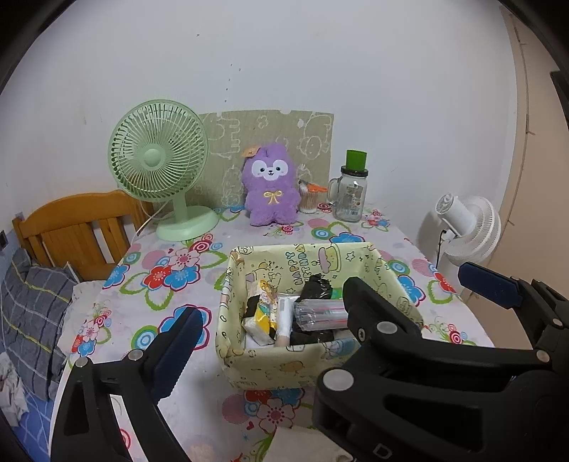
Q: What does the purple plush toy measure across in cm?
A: 12.5
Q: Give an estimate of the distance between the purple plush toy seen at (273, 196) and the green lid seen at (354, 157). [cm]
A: 21.8
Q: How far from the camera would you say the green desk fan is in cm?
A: 31.8
